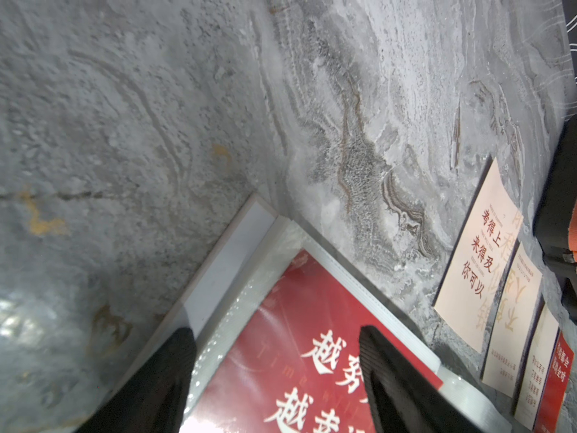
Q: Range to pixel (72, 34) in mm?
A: 72
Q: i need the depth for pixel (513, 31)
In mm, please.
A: 239
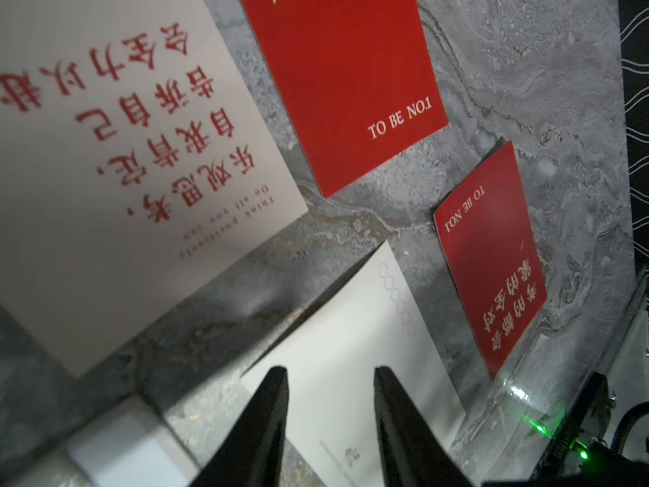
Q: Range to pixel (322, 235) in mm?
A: 127
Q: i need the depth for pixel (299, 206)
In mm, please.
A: 119
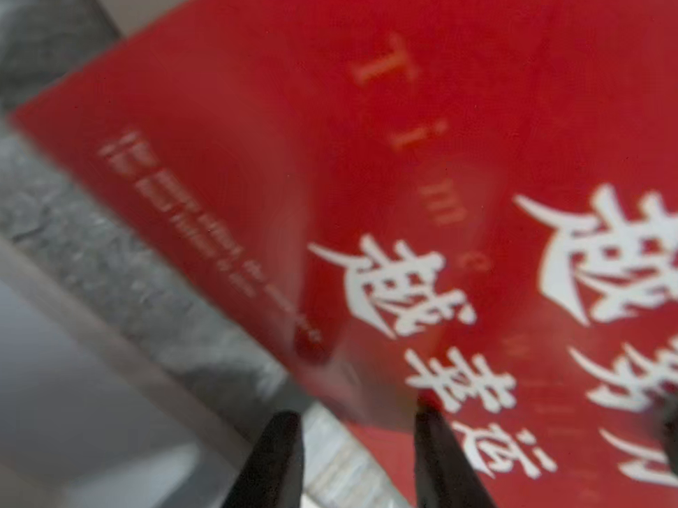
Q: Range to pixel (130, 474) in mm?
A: 93
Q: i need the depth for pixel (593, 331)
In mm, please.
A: 72
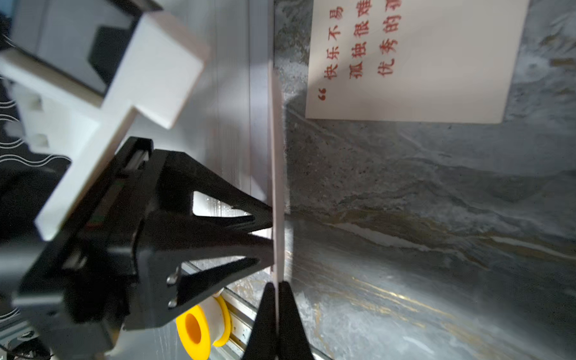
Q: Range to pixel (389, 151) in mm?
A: 121
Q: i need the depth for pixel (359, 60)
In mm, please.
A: 123
